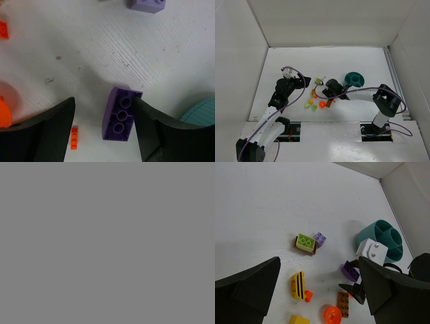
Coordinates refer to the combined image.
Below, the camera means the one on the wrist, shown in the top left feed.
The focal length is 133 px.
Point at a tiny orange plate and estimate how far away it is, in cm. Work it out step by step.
Position in the image: (74, 138)
Opposite edges: (73, 149), (74, 128)
Size in pixels = √((74 − 73)² + (149 − 128)²) = 21 px
Actual size ≈ 2.5 cm
Distance = focal length × actual size ÷ size in pixels = 133 × 2.5 ÷ 21 = 15.8 cm
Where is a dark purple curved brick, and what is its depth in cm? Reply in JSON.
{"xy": [121, 116], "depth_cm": 15.3}
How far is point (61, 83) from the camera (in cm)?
15.0
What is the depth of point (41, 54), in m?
0.139
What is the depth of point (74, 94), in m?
0.156
